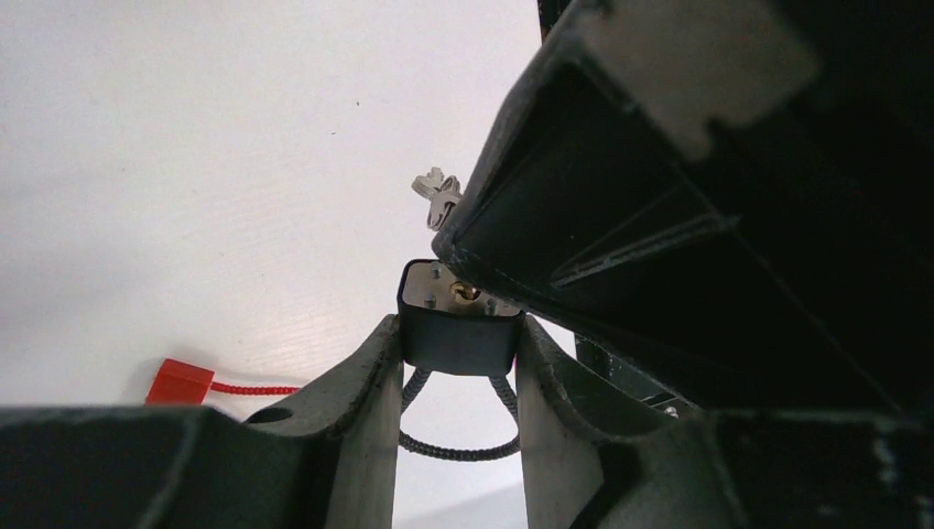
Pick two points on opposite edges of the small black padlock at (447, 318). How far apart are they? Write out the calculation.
Real span ≈ 3.2 cm
Endpoints: (398, 307), (518, 336)
Apparent span = √((518 - 398)² + (336 - 307)²) = 123 px
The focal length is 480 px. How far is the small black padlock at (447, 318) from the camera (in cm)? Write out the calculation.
Depth = focal length × real span / apparent span = 480 × 3.2 / 123 = 12.5 cm
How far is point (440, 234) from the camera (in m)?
0.106
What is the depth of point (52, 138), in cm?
24.8
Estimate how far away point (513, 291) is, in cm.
9.8
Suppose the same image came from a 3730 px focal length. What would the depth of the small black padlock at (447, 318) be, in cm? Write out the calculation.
Depth = focal length × real span / apparent span = 3730 × 3.2 / 123 = 97.0 cm
